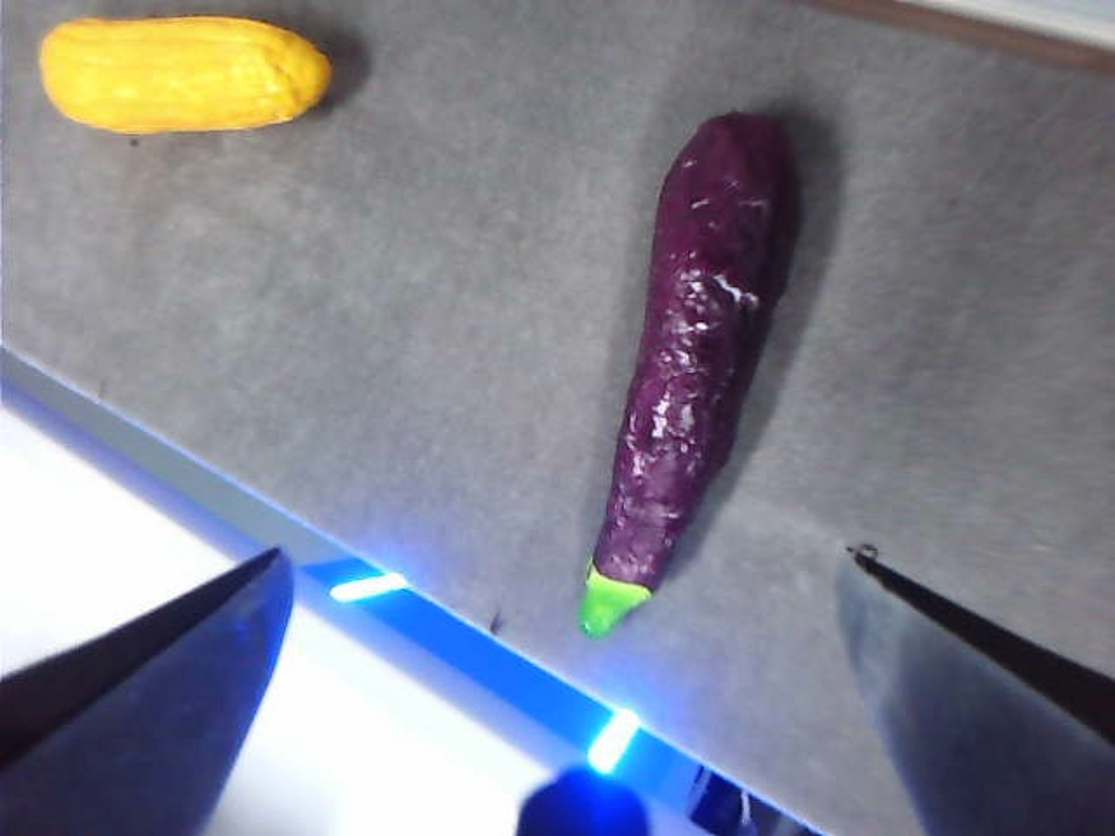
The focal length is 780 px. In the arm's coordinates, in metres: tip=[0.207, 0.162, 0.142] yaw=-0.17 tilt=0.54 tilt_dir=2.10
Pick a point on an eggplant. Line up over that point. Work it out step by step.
Eggplant: pixel (725, 225)
Spot straight below the gripper: (716, 509)
Offset right in the image ≈ 0.010 m
Offset up in the image ≈ 0.082 m
Image right, in the arm's axes = (cos(yaw), sin(yaw)) = (cos(-0.17), sin(-0.17)) = (0.986, -0.169)
Image up, in the arm's axes = (-sin(yaw), cos(yaw)) = (0.169, 0.986)
Move = offset right × image right + offset up × image up = 0.010 × (0.986, -0.169) + 0.082 × (0.169, 0.986) = (0.024, 0.079) m
Goal = tip + move = (0.207, 0.162) + (0.024, 0.079) = (0.231, 0.241) m
Distance to move = √(0.024² + 0.079²) = 0.083 m
Lined up to begin with (within 0.02 m)? 0.083 ≥ 0.02, so no
